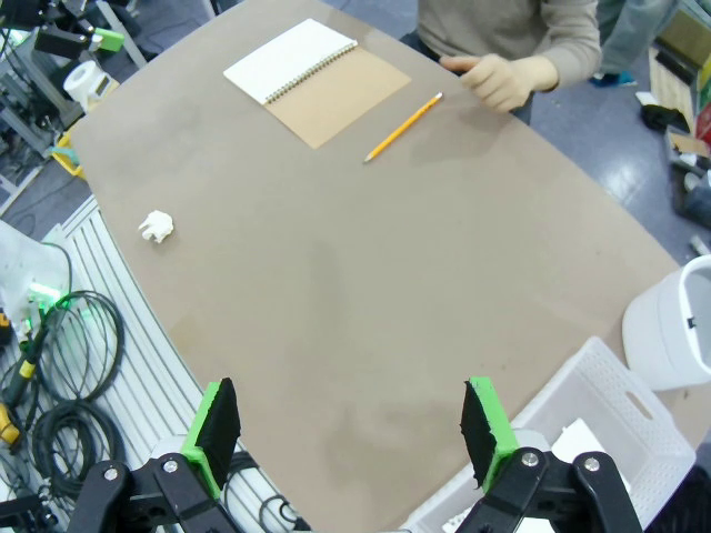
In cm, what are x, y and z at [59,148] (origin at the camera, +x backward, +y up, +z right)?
(-163.4, 67.8, -156.0)

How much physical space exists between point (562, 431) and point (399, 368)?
214mm

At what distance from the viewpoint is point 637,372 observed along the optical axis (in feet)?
1.319

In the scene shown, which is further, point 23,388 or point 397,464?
point 23,388

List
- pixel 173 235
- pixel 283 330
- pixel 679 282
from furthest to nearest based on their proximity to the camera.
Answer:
pixel 173 235 → pixel 283 330 → pixel 679 282

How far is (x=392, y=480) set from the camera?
0.415m

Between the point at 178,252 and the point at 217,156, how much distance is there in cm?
16.9

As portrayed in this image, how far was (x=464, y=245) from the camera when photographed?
1.641ft

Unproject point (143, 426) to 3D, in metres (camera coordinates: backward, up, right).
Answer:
(-0.605, -0.262, -0.372)

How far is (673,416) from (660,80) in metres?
2.302

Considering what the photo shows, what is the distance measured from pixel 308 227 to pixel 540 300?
1.034 feet

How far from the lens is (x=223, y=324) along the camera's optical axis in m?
0.499

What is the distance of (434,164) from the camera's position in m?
0.546

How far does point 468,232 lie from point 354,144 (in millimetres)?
210

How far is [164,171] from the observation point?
0.599 metres

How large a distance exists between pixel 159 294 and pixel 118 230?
0.155 meters

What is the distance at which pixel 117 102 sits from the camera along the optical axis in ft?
2.257

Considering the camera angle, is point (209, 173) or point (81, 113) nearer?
point (209, 173)

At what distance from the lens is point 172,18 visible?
2.331 metres

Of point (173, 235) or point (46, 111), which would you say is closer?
point (173, 235)

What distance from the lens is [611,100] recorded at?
1.651m

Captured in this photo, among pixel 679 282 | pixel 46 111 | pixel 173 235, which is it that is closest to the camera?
pixel 679 282

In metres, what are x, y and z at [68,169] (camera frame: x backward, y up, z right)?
(-1.651, 0.556, -1.483)
